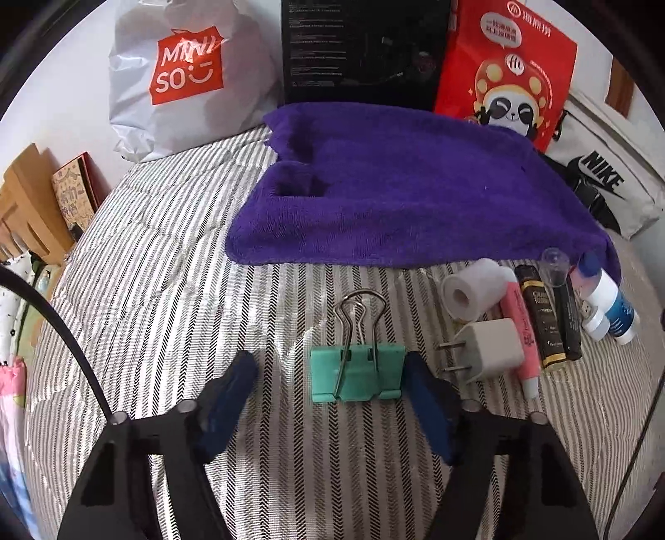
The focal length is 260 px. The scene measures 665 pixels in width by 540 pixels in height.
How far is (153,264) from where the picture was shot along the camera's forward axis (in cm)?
15.5

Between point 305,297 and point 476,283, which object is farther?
point 305,297

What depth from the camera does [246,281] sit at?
14.7 cm

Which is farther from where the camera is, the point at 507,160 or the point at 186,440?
the point at 507,160

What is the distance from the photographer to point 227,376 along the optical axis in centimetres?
9.1

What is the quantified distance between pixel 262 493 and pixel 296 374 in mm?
62

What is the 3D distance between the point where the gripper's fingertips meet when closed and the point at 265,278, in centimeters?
5.7

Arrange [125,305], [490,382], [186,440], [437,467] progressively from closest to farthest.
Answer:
[186,440] → [437,467] → [490,382] → [125,305]

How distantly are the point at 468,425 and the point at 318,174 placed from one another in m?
0.203

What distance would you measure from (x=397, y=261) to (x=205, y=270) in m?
0.121

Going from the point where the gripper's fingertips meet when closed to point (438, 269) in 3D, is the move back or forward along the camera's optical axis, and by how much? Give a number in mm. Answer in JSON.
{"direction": "forward", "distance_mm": 23}

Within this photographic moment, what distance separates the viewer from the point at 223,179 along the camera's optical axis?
0.693 ft

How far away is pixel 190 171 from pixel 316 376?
0.249m

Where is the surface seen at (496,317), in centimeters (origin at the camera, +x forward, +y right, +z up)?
(13.5, 10.7, -1.8)

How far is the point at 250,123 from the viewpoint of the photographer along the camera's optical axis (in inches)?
10.67

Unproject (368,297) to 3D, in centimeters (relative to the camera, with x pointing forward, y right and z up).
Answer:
(14.2, 2.3, -0.5)

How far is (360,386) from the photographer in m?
0.106

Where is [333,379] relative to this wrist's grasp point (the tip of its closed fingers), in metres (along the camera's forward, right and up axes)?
(-0.023, 0.002, -0.006)

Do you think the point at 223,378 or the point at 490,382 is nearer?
the point at 223,378

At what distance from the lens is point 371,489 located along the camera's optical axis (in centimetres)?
8.5

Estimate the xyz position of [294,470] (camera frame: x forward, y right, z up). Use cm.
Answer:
(9.1, -1.5, -8.1)

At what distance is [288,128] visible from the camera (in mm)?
197

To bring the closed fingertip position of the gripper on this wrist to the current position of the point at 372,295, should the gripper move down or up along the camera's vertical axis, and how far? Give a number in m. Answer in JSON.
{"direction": "up", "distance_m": 0.031}

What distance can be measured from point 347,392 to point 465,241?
11.4cm

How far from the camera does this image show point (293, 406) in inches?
4.28

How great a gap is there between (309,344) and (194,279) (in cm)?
8.7

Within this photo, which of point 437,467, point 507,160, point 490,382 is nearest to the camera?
point 437,467
